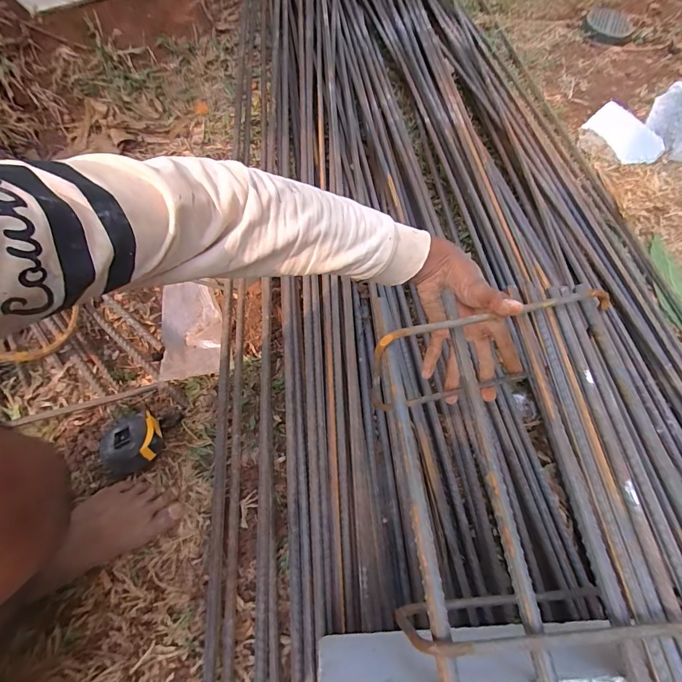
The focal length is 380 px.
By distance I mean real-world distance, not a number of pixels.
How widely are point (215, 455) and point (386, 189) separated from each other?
671 millimetres

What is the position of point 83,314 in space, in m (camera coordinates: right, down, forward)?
(-0.465, -0.048, 0.688)

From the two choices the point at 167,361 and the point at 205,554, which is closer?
the point at 205,554

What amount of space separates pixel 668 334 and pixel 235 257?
0.774 m

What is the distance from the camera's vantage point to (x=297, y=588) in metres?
0.461

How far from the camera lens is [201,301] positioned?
730mm

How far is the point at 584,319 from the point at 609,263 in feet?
1.591

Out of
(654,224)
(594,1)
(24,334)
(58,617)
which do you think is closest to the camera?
(58,617)

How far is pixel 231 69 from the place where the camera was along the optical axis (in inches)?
46.22

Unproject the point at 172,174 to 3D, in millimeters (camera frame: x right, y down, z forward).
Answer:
(-118, -116, 266)

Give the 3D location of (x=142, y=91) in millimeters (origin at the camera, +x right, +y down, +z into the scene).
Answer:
(-526, -662, 1009)

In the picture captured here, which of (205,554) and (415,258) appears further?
(205,554)

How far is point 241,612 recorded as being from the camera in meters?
0.477

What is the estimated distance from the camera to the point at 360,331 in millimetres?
633

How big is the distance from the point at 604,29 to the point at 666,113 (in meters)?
0.704

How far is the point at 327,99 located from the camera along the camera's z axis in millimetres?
889

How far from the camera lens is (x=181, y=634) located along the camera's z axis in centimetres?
46.4

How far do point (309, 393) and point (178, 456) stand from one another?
21.5cm

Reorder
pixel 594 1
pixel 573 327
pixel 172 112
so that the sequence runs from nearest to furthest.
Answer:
1. pixel 573 327
2. pixel 172 112
3. pixel 594 1

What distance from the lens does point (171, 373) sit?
635 millimetres

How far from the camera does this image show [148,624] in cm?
46.9

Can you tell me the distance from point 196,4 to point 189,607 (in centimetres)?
160.6

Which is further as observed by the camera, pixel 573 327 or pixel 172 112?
pixel 172 112
